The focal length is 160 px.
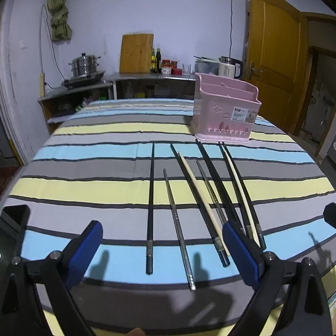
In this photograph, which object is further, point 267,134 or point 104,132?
point 267,134

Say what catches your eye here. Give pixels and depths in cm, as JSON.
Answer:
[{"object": "striped worktop", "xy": [102, 185], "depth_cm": 22.4}, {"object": "pink holder", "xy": [225, 113], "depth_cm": 31.2}]

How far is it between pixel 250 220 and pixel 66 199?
266mm

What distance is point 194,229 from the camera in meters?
0.180

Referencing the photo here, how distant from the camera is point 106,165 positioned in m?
0.258

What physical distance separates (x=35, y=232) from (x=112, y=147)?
0.690 feet

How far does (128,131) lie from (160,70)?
1331 millimetres

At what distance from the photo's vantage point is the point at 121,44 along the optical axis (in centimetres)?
117.0

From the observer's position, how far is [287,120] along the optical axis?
1.428 m

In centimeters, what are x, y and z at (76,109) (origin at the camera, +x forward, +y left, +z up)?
(117.3, 80.3, 53.6)

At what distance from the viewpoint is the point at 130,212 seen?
0.193m

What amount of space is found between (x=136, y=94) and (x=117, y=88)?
296mm

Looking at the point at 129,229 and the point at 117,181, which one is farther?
the point at 117,181

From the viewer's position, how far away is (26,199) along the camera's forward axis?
0.185 metres

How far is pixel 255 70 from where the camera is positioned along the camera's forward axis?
1.084m

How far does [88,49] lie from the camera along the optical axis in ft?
3.783

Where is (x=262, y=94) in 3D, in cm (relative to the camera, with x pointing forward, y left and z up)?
(124.9, -94.3, 73.7)

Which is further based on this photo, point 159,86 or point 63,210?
point 159,86
